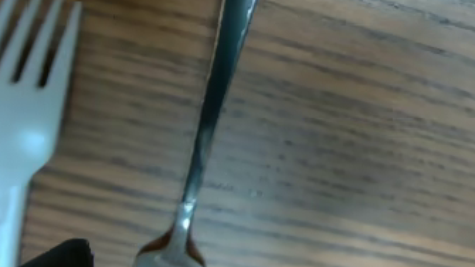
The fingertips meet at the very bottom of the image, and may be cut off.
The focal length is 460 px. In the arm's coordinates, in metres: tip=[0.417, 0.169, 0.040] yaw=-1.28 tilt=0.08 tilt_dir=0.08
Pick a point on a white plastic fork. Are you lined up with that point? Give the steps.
White plastic fork: at (13, 132)
Going straight down, the gripper lands at: (295, 152)
Gap right in the image ≈ -0.077 m
Gap up in the image ≈ 0.012 m
Image right, in the arm's axes = (cos(yaw), sin(yaw)) = (cos(-1.28), sin(-1.28)) = (0.287, -0.958)
Image up, in the arm's axes = (-sin(yaw), cos(yaw)) = (0.958, 0.287)
Move = gap right × image right + gap up × image up = -0.077 × (0.287, -0.958) + 0.012 × (0.958, 0.287) = (-0.011, 0.077) m
Target = tip + move = (0.417, 0.169) + (-0.011, 0.077) = (0.406, 0.246) m
Distance to move = √((-0.011)² + 0.077²) = 0.078 m
Lined up (within 0.02 m)? 0.078 ≥ 0.02, so no
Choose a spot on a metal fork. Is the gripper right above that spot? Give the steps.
Metal fork: at (217, 98)
Going straight down, the gripper lands at: (295, 152)
Gap right in the image ≈ -0.023 m
Gap up in the image ≈ 0.017 m
Image right, in the arm's axes = (cos(yaw), sin(yaw)) = (cos(-1.28), sin(-1.28)) = (0.287, -0.958)
Image up, in the arm's axes = (-sin(yaw), cos(yaw)) = (0.958, 0.287)
Move = gap right × image right + gap up × image up = -0.023 × (0.287, -0.958) + 0.017 × (0.958, 0.287) = (0.010, 0.027) m
Target = tip + move = (0.417, 0.169) + (0.010, 0.027) = (0.427, 0.196) m
Distance to move = √(0.010² + 0.027²) = 0.029 m
Lined up (within 0.02 m)? 0.029 ≥ 0.02, so no
